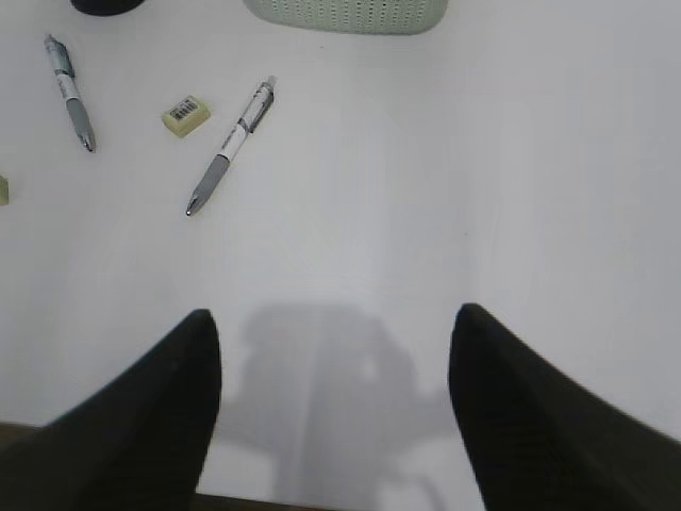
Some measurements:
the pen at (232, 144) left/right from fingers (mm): left: 76
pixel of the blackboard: Not in frame
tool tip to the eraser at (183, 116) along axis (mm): 319
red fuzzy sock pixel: Can't see any red fuzzy sock
